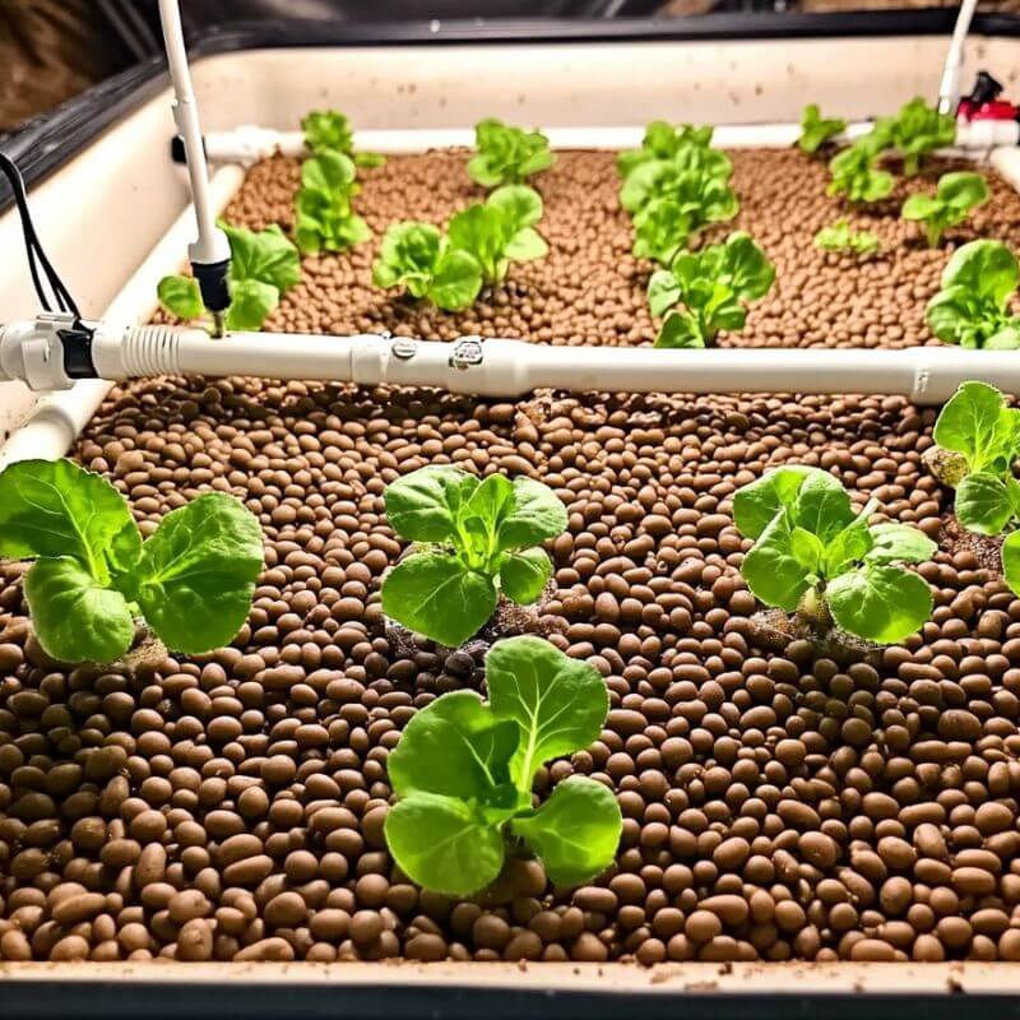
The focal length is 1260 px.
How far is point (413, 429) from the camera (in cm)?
64.2
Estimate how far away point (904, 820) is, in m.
0.46
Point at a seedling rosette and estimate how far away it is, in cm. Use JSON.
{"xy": [123, 565], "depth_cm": 50.5}
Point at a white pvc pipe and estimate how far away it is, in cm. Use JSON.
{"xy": [583, 365], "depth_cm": 64.7}
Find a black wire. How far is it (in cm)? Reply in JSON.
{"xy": [17, 193], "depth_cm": 59.8}
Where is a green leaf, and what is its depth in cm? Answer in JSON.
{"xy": [199, 574], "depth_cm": 48.8}
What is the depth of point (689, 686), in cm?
50.2
